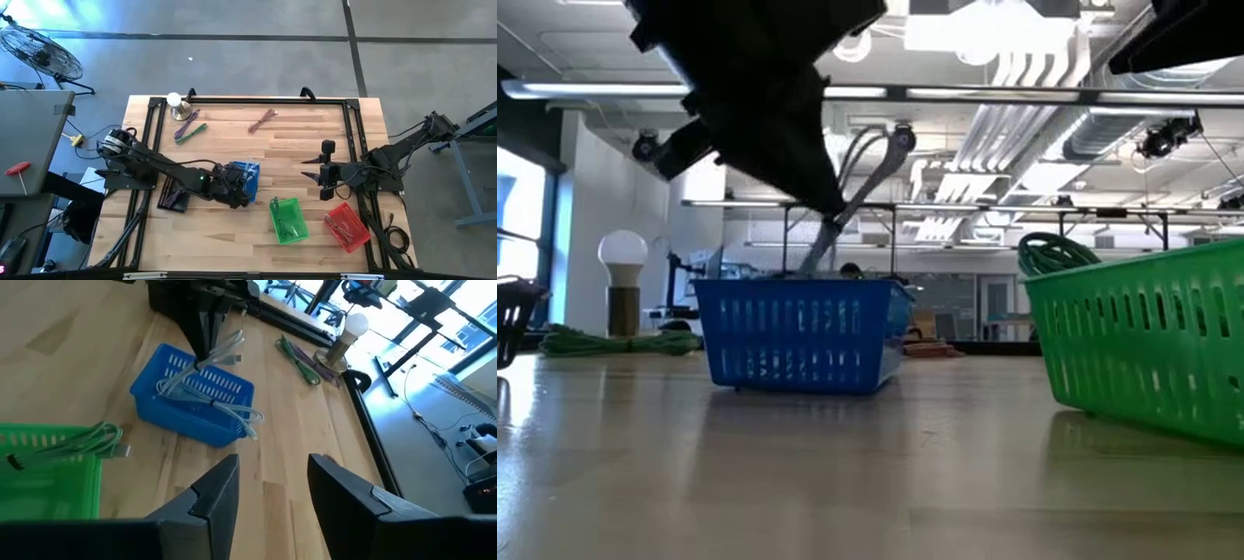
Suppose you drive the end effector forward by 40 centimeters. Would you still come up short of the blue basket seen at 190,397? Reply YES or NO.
NO.
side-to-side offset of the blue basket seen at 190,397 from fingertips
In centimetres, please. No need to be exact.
Left 11 centimeters.
